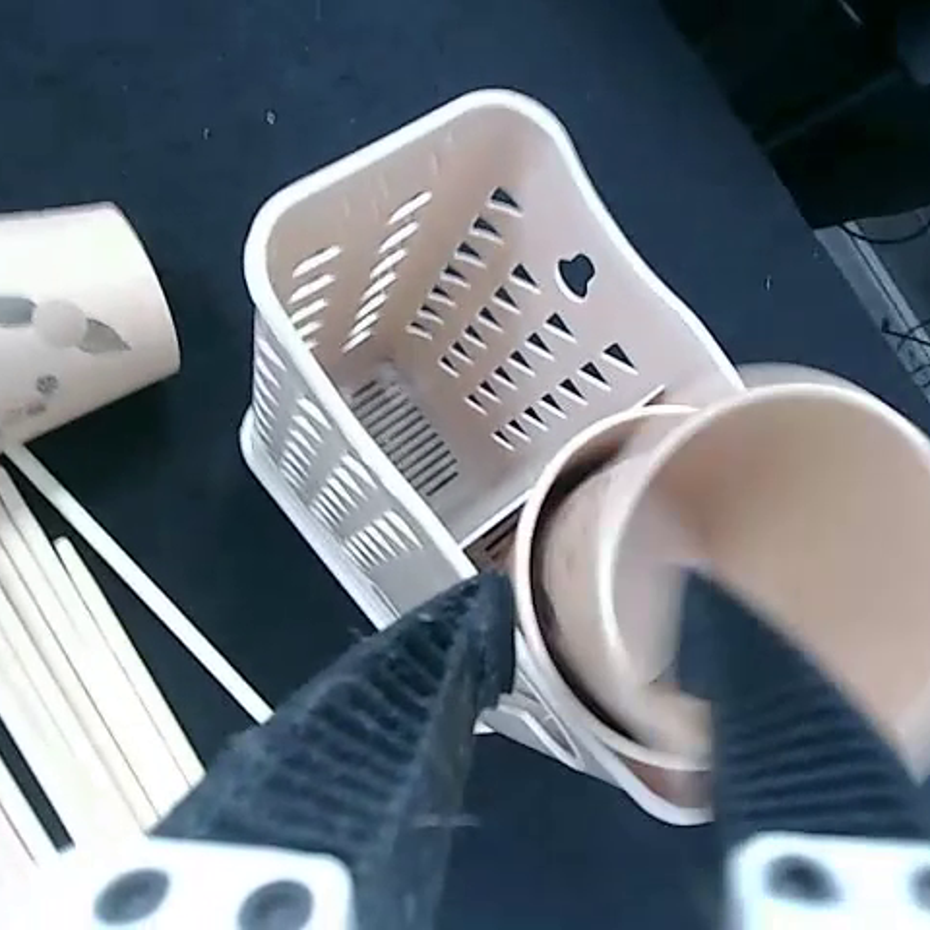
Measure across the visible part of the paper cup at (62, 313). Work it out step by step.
True size ~ 6.0 cm
Edges: (51, 212), (74, 418)
Apparent size = sqrt((74 - 51)**2 + (418 - 212)**2) = 207 px
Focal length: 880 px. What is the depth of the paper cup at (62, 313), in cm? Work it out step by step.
Distance = focal length * true size / apparent size = 880 * 6.0 / 207 = 25.5 cm
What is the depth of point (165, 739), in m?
0.278
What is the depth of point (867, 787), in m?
0.088
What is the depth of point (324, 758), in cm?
9.2
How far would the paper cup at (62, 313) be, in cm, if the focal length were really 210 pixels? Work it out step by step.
Distance = focal length * true size / apparent size = 210 * 6.0 / 207 = 6.1 cm
